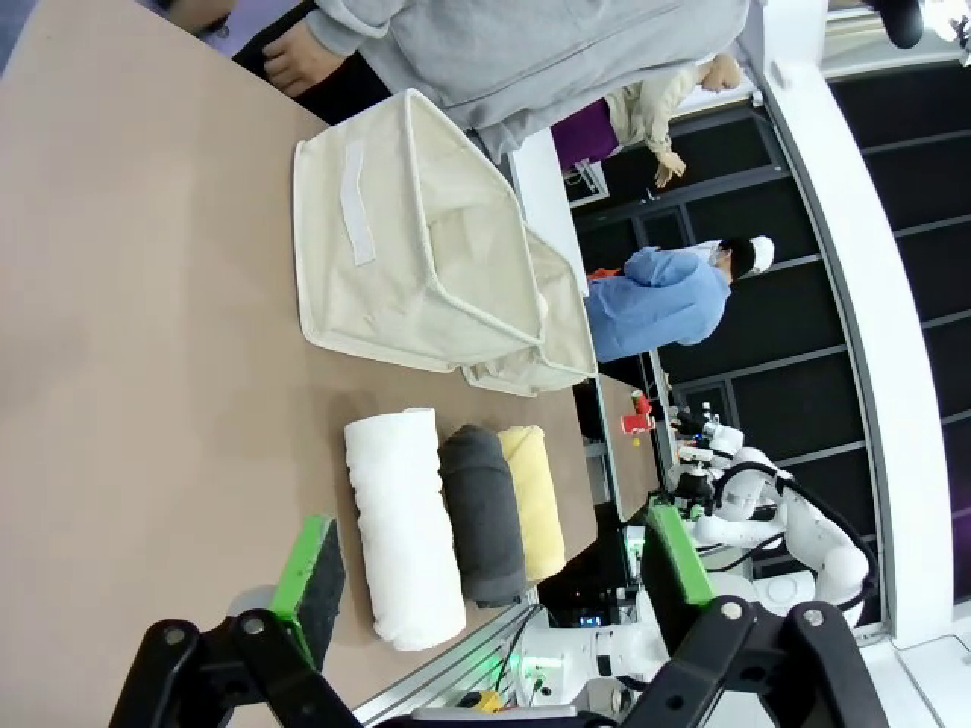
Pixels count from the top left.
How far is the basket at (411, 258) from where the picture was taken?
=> Roughly 42.7 cm.
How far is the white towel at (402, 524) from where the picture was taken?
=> Roughly 44.3 cm.
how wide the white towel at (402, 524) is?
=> Roughly 8.2 cm.
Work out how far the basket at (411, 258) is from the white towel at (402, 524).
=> Roughly 21.7 cm.
